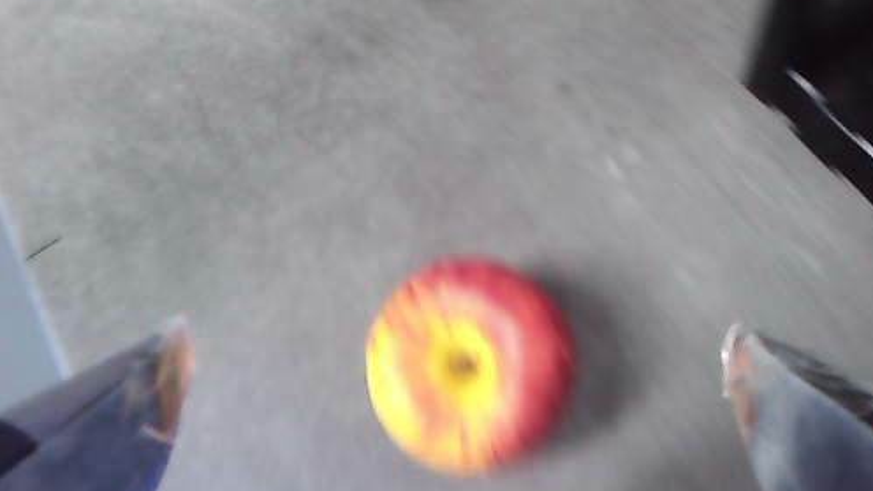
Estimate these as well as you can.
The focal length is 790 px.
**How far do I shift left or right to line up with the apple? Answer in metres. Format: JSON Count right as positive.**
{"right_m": 0.003}

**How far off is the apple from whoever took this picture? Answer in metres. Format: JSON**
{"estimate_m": 0.248}

